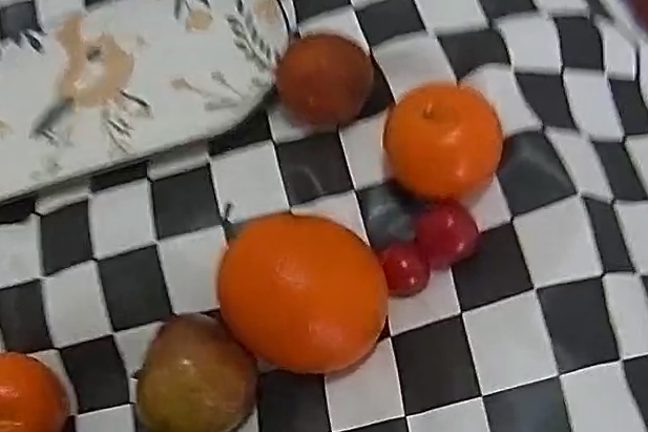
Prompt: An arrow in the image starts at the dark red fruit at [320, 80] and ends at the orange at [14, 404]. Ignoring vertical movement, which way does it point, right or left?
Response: Left.

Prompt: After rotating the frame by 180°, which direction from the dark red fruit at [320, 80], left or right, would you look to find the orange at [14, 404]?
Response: Right.

